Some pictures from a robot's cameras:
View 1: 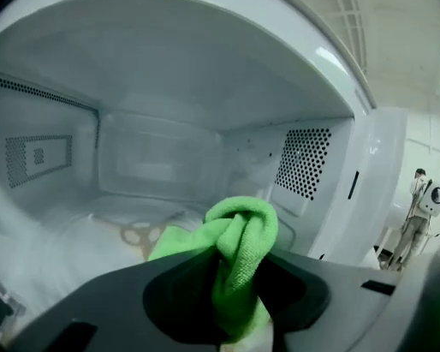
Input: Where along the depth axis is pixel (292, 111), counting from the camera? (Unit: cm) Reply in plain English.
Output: Looks like 9.3 centimetres.
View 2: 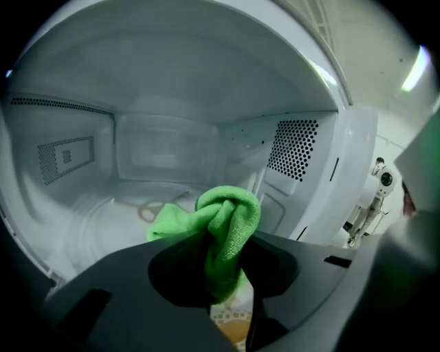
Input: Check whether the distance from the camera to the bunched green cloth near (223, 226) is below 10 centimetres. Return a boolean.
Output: True
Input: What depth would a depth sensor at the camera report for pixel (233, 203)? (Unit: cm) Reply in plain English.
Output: The depth is 9.2 centimetres.
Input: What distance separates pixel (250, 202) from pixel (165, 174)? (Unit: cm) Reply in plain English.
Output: Somewhere around 26.3 centimetres.
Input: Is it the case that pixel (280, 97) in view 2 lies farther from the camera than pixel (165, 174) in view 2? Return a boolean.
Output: False
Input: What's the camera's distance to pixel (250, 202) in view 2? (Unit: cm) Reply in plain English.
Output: Roughly 8.3 centimetres from the viewpoint.
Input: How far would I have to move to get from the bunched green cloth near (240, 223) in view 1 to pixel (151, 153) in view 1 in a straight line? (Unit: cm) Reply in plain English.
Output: Somewhere around 25.8 centimetres.
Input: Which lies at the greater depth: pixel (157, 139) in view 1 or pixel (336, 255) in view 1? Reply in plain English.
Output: The more distant is pixel (157, 139) in view 1.
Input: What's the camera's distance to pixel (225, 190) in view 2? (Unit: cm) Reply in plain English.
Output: 10.0 centimetres.
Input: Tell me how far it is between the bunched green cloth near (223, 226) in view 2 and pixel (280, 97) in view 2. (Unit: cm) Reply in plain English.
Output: Roughly 12.4 centimetres in a straight line.
